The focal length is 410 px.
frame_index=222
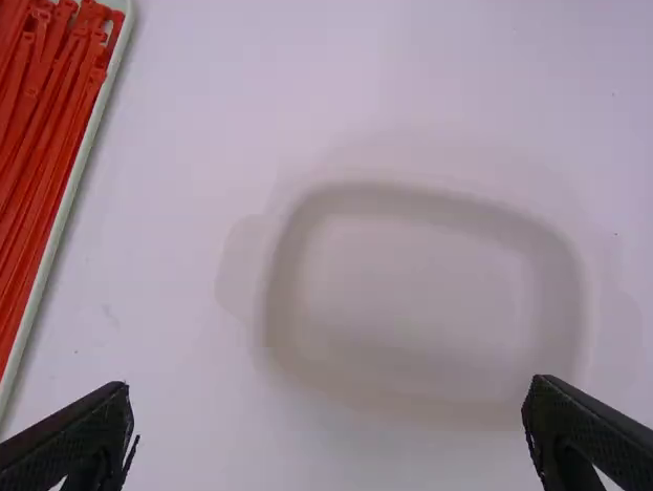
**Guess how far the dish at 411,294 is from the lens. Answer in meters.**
0.272

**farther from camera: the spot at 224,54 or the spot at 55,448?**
spot at 224,54

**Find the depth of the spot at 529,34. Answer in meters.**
0.314

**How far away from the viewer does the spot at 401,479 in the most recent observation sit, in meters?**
0.250

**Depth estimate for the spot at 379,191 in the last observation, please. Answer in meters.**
0.262

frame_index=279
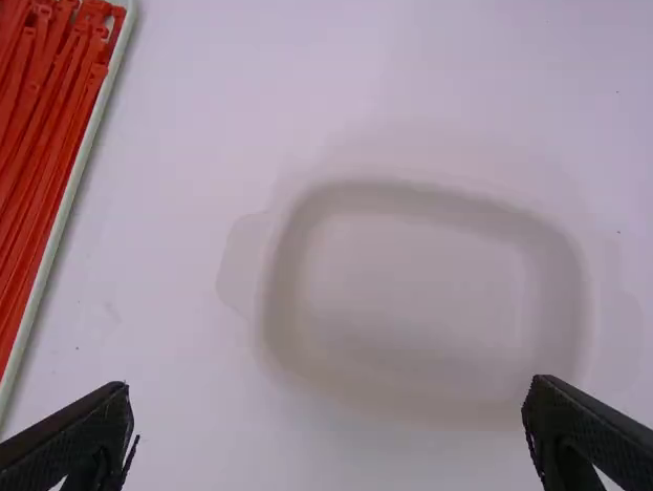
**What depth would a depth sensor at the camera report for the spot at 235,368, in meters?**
0.268

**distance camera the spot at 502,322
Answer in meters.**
0.265

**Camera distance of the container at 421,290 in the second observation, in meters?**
0.272

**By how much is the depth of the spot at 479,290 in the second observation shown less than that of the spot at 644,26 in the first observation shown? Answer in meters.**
0.042

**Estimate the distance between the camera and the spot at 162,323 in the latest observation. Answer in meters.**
0.276

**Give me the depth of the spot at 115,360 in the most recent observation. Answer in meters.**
0.272

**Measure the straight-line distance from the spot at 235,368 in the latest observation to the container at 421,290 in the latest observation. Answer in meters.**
0.133

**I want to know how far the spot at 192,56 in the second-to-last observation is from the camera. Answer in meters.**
0.319

